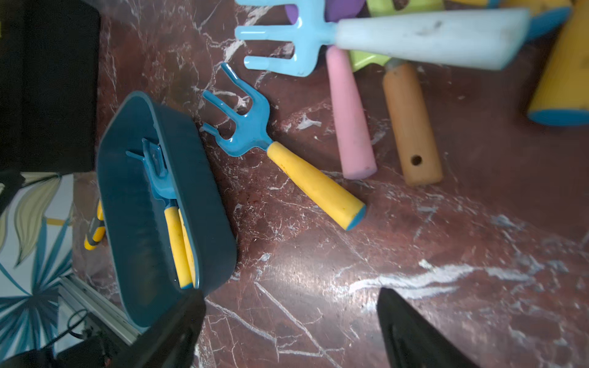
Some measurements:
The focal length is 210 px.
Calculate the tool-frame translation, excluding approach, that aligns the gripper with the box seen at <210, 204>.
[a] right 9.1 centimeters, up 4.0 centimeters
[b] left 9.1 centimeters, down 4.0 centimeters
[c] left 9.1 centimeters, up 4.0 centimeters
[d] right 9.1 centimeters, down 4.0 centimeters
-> b
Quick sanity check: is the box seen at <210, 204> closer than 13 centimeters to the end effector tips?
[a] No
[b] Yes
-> a
